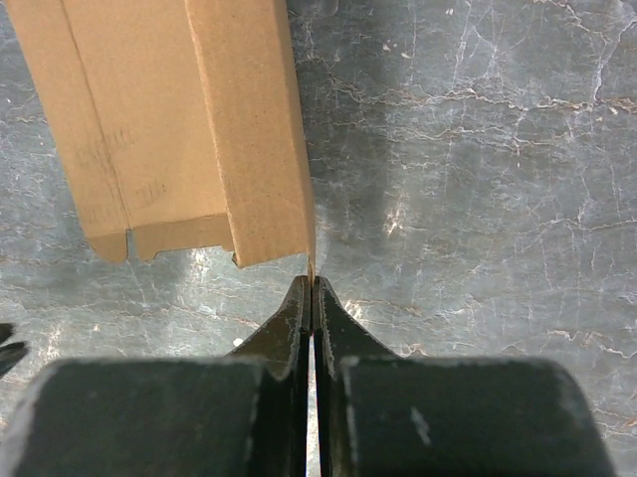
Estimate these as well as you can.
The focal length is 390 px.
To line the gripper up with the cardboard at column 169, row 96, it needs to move 0.07 metres left.
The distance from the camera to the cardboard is 0.20 metres.
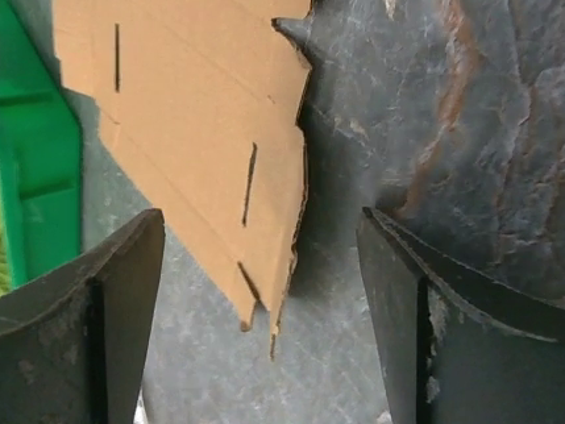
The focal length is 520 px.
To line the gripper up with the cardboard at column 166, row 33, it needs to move 0.04 metres left.
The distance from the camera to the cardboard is 0.23 metres.
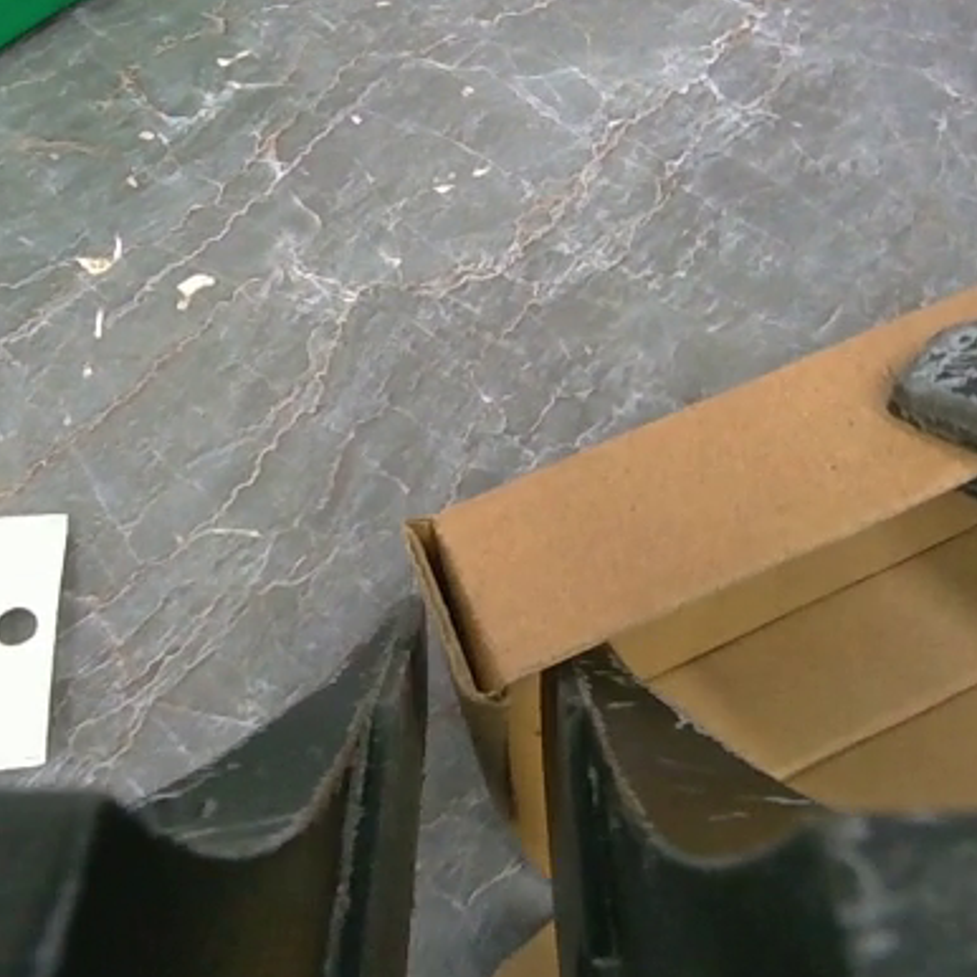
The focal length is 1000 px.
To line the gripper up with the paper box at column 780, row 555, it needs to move 0.03 metres right.
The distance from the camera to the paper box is 0.11 metres.
